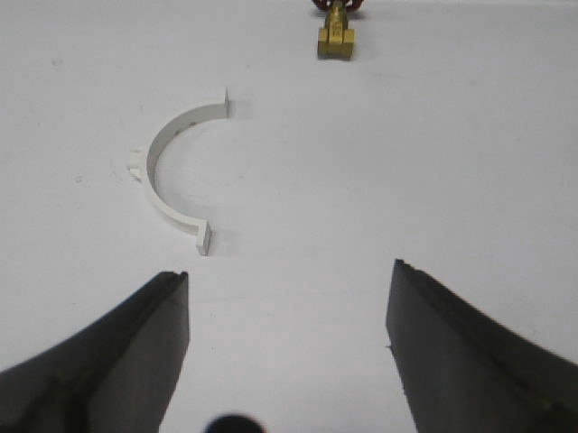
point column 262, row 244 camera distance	33.9 cm.
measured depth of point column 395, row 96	40.7 cm.
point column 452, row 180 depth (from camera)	36.4 cm.
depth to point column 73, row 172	37.1 cm.
